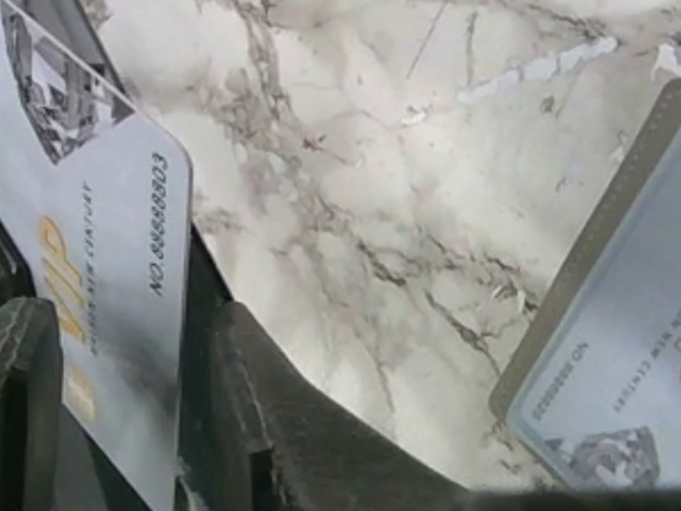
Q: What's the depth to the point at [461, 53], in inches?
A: 13.2 inches
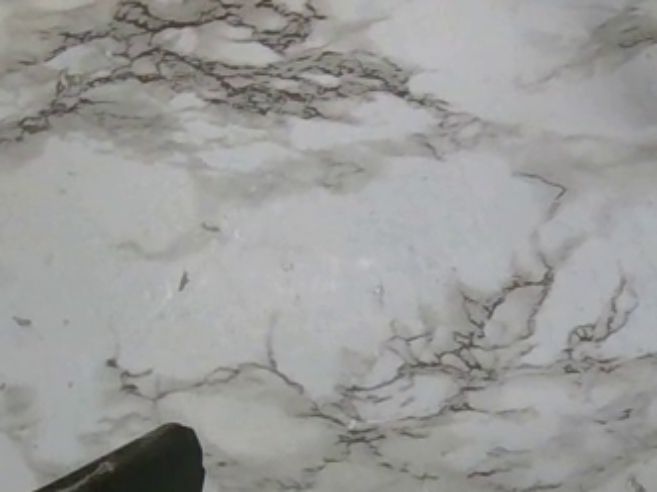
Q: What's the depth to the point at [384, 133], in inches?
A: 11.4 inches
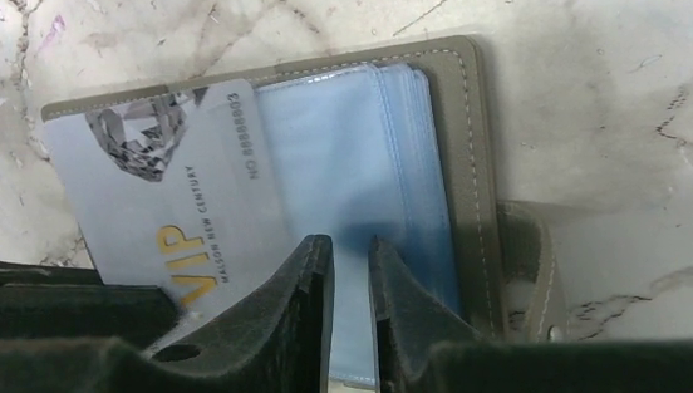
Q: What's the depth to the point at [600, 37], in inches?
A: 4.4 inches
